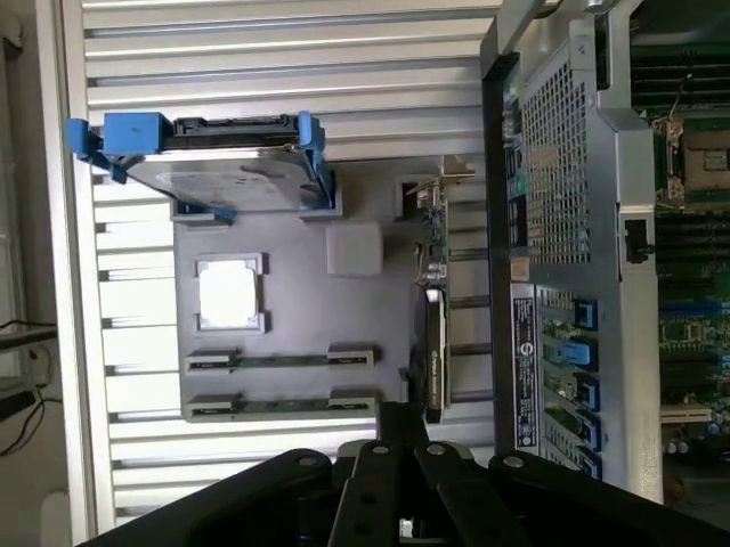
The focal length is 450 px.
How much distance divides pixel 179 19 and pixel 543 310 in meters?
0.378

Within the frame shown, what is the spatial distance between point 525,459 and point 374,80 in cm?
33.9

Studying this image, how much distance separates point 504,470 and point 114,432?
376mm

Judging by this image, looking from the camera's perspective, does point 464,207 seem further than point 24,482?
No

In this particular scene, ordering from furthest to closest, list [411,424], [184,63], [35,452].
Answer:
[35,452], [184,63], [411,424]

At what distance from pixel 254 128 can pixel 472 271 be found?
222mm

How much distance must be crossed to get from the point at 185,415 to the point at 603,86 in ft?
1.140

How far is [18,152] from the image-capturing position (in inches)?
47.00

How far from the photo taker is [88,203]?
37.1 cm

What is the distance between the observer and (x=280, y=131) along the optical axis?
0.215 m

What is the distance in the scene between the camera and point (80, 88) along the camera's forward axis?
36.8 cm

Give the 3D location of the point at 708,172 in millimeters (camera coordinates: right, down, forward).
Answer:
(270, -83, 348)

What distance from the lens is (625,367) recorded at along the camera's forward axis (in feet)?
0.659

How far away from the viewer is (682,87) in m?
0.347

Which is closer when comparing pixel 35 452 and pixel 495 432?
pixel 495 432

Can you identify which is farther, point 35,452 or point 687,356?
point 35,452

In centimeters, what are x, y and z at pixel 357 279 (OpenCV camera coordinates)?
(-0.5, 0.1, 36.2)

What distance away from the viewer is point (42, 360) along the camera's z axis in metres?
1.231

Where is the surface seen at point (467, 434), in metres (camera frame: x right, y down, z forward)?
(0.086, 0.130, 0.373)

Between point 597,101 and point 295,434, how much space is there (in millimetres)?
316

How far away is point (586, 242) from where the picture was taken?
0.230 metres

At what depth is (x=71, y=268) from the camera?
14.66 inches

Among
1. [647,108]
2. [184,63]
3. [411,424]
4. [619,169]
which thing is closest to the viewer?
[411,424]
